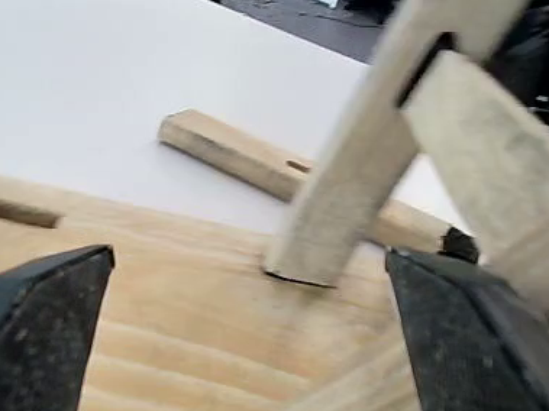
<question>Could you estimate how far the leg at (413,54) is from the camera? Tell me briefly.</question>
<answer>The leg at (413,54) appears at a camera distance of 17.1 cm.</answer>
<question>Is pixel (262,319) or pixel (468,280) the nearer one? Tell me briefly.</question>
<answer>Of pixel (262,319) and pixel (468,280), the one in front from the camera's view is pixel (468,280).</answer>
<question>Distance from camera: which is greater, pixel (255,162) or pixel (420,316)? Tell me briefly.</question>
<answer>Between pixel (255,162) and pixel (420,316), the one lying at greater depth is pixel (255,162).</answer>
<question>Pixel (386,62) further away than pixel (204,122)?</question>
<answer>No.</answer>
